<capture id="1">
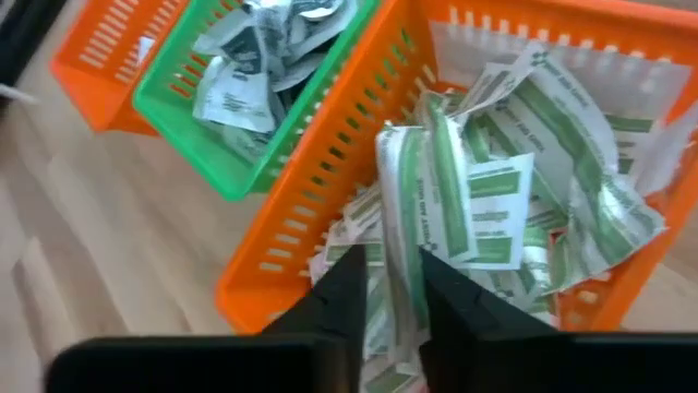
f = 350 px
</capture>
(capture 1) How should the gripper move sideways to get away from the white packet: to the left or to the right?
left
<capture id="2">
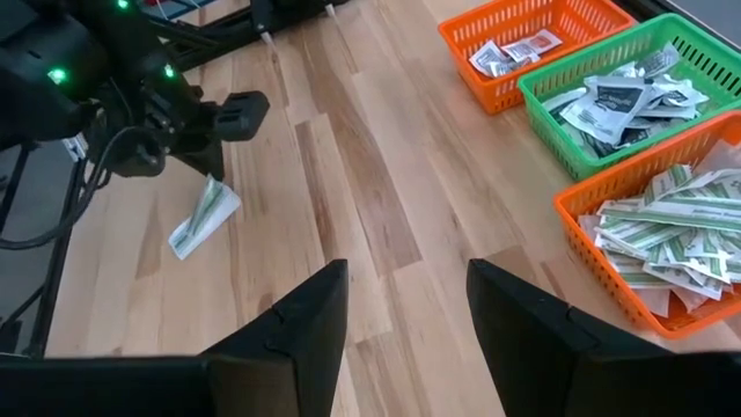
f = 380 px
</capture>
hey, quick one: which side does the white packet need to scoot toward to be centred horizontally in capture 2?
left
